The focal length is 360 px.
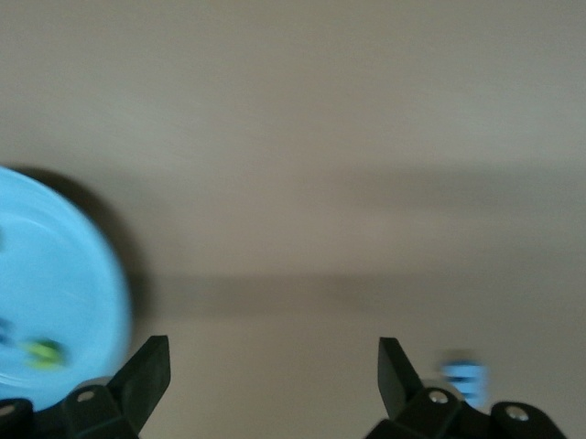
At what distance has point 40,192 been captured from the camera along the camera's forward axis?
24.9cm

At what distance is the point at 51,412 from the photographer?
4.12 inches

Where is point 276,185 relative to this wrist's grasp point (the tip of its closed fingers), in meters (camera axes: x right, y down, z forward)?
(-0.004, -0.090, 0.092)

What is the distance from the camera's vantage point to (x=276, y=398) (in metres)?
0.288

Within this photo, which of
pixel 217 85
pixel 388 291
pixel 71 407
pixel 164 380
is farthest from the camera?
pixel 388 291

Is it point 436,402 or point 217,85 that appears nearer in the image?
point 436,402

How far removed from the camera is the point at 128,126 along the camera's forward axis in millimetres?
253

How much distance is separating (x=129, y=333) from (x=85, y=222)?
0.098 m

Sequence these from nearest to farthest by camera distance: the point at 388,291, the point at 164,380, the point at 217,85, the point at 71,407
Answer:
the point at 71,407
the point at 164,380
the point at 217,85
the point at 388,291

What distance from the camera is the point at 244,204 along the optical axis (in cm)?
26.0

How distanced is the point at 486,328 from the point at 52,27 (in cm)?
38.2

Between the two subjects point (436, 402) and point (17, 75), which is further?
point (17, 75)

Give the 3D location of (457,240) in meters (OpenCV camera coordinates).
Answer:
(0.118, 0.012, 0.258)

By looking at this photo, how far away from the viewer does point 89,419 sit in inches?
3.61

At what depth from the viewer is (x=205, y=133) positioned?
0.252 m

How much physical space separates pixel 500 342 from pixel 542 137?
0.154 m

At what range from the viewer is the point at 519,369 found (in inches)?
10.81

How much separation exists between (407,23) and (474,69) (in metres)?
0.054

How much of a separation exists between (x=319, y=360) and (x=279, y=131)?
17.9 cm

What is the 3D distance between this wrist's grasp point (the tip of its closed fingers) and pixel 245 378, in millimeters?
140

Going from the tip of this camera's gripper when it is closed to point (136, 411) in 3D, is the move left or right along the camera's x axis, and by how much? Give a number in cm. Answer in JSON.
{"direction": "left", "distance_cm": 4.4}

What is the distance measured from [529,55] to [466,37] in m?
0.044

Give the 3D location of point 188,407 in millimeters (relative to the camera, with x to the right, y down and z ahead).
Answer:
(-89, 153, 292)

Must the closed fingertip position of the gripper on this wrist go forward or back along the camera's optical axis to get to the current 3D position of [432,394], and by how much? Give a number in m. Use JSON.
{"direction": "back", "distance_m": 0.059}

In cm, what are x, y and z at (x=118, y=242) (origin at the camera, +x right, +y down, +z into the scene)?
(-13.5, 1.5, 26.9)

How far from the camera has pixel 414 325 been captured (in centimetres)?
27.1

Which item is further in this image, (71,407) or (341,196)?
(341,196)
